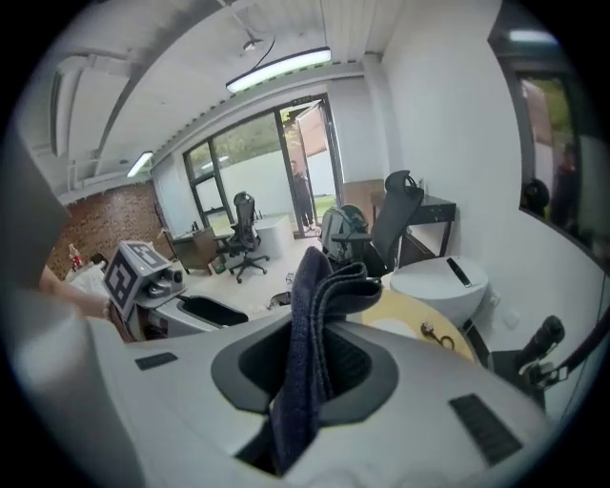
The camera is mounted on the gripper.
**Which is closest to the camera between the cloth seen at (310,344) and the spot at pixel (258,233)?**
It looks like the cloth seen at (310,344) is nearer.

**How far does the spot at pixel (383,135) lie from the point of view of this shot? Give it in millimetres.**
Close to 1493 mm.

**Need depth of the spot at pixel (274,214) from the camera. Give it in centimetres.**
It's roughly 282.9 cm from the lens.

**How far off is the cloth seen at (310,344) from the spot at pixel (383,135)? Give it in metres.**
They're about 2.249 m apart.

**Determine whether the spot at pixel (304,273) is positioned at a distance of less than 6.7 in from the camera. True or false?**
true

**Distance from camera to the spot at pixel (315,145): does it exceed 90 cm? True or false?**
true

